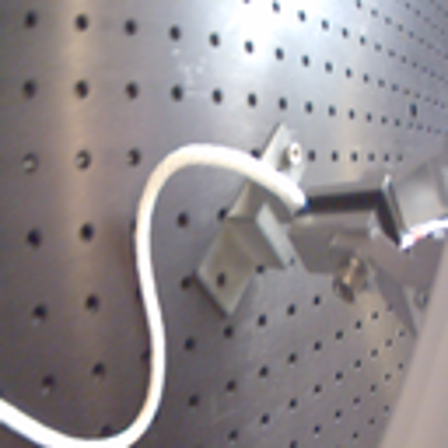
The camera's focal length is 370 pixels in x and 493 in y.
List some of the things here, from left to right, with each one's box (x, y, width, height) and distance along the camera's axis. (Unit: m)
white cable: [0, 144, 304, 304]; 0.138 m
metal bracket: [196, 126, 108, 189]; 0.189 m

